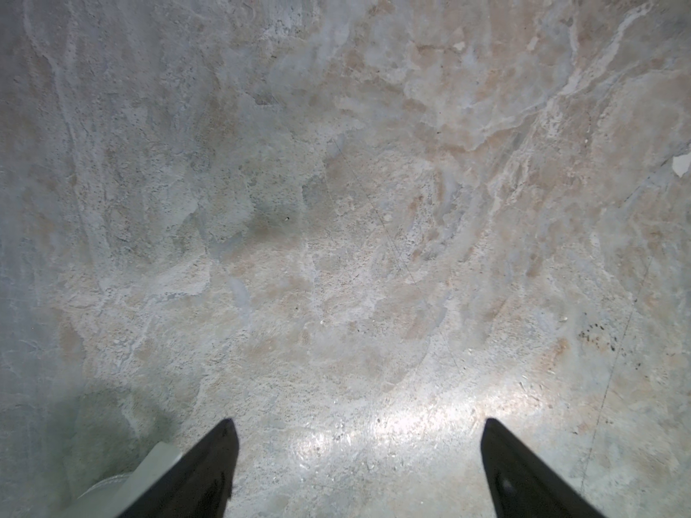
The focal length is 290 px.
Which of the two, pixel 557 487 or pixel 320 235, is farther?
pixel 320 235

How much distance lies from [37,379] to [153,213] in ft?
0.409

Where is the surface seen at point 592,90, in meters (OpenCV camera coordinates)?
(0.180, -0.115, 0.204)

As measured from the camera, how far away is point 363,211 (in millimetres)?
202

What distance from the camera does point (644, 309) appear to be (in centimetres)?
20.9

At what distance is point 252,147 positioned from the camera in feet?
0.651

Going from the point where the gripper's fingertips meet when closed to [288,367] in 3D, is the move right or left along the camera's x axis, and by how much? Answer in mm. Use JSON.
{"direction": "left", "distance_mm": 44}

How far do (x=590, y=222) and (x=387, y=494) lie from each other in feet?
0.786

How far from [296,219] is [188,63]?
11.6 centimetres

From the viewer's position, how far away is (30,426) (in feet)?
0.649

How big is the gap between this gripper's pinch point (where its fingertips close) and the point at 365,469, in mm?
144

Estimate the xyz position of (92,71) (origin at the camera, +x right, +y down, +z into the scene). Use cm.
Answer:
(-15.9, -11.0, 19.4)

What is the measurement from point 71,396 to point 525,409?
0.314 metres

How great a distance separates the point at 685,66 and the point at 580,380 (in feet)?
0.767

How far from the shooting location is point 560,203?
8.09 inches

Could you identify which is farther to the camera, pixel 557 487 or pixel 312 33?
pixel 312 33

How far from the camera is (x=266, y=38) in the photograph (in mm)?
197

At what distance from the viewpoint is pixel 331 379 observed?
0.668 feet

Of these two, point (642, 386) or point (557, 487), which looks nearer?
point (557, 487)

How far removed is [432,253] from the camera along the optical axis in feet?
0.668

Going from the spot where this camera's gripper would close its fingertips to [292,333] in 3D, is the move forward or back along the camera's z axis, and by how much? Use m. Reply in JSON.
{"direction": "forward", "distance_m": 0.109}

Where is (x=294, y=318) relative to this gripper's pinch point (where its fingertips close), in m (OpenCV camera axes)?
(-0.039, -0.014, 0.109)

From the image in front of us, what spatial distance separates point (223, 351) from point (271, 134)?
5.50 inches

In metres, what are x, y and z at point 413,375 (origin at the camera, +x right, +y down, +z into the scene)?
(0.049, 0.078, 0.205)

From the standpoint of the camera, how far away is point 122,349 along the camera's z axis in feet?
0.652
